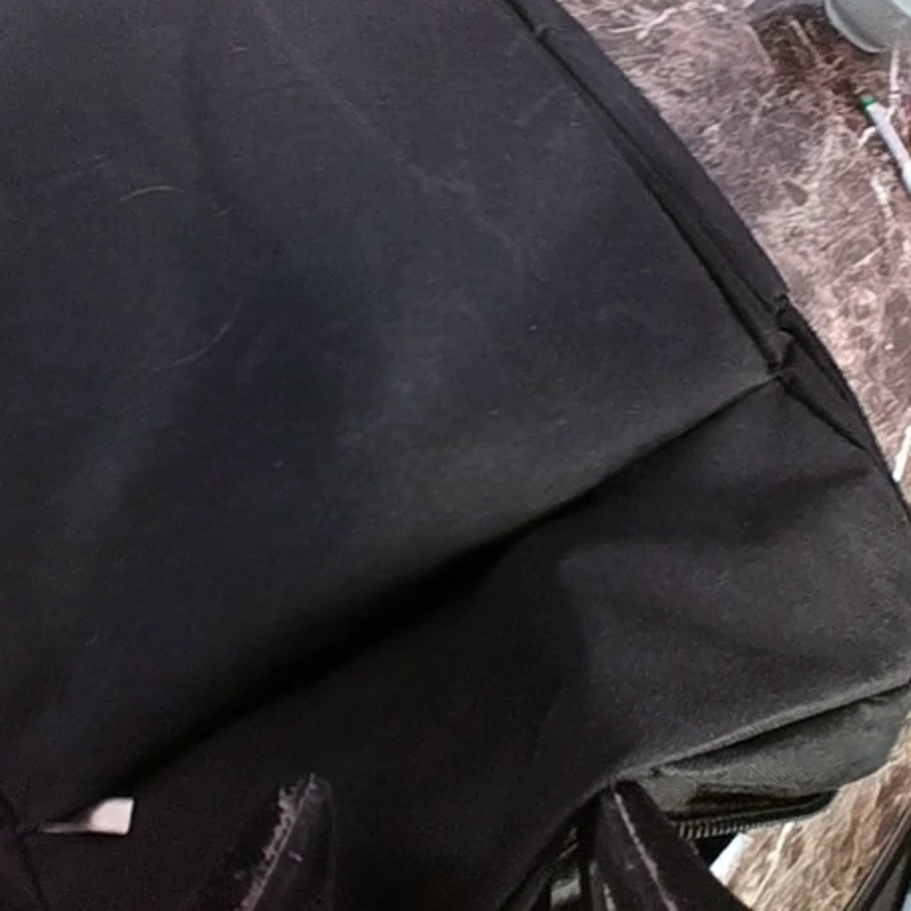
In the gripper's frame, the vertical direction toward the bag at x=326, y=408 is up.
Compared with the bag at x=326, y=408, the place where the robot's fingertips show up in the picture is lower.
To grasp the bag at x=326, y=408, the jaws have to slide left.
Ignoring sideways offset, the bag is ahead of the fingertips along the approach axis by 97 mm.
